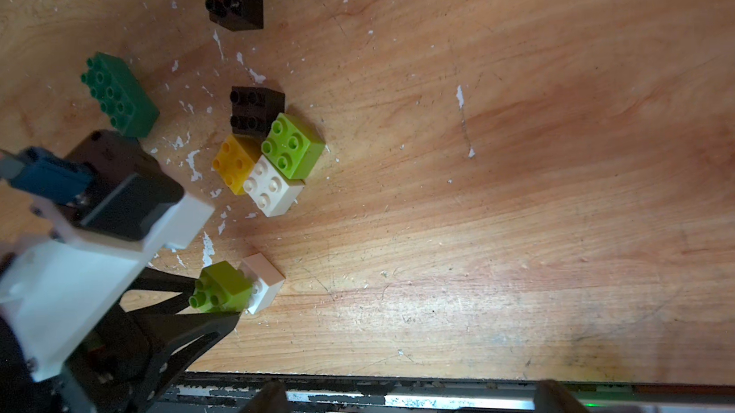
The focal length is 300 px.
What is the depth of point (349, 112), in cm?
21.2
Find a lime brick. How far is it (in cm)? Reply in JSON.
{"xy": [221, 290], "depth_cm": 22.0}
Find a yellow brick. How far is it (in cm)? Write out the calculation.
Location: (239, 152)
Opposite edges: (225, 183), (246, 137)
Apparent size = √((246 − 225)² + (183 − 137)²) = 51 px
Physical size ≈ 3.8 cm
Depth = focal length × physical size / apparent size = 300 × 3.8 / 51 = 22.4 cm
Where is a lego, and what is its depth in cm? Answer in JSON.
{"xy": [108, 78], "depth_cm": 25.4}
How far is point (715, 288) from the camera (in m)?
0.163
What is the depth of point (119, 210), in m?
0.128
